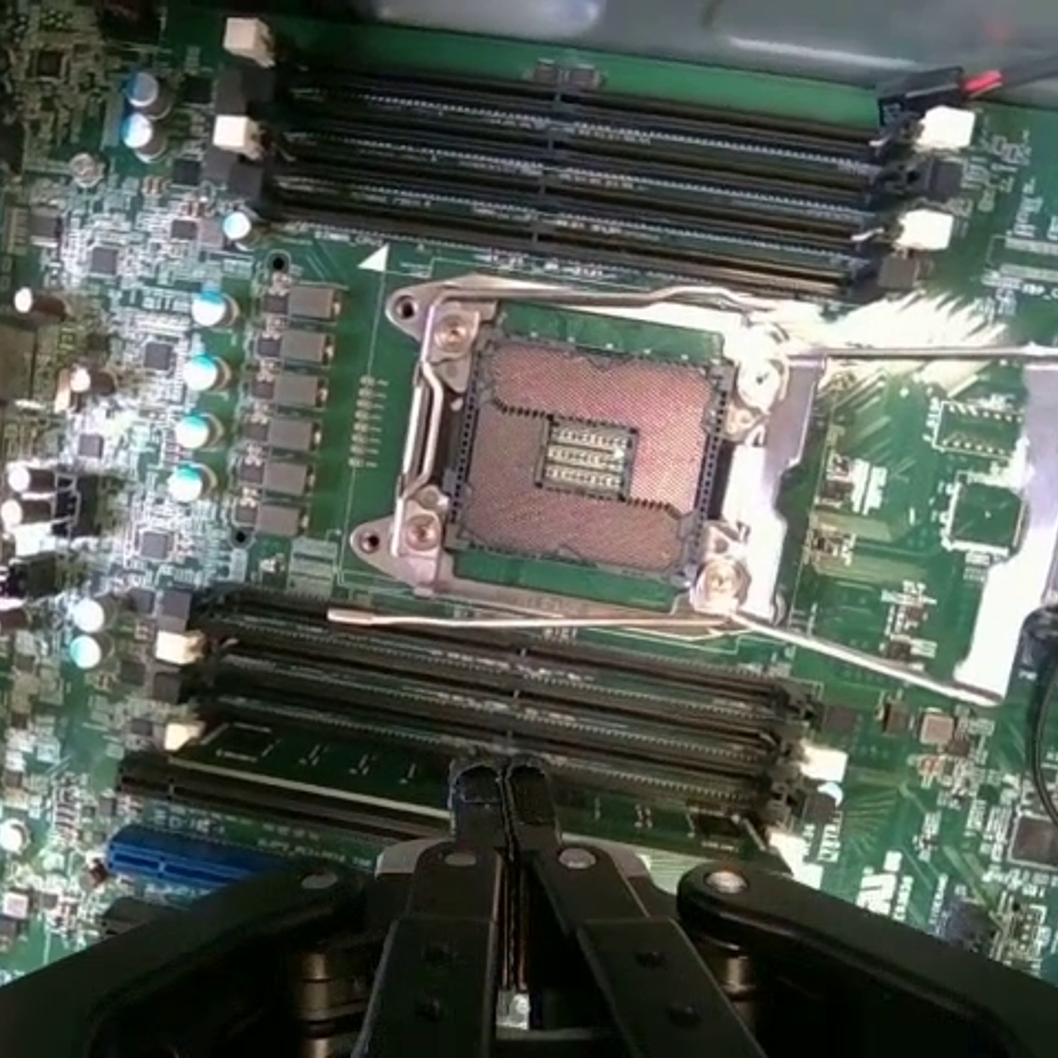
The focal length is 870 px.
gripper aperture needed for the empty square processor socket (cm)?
5.9
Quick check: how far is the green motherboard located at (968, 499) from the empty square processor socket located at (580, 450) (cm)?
8.9
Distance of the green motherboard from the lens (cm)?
19.6
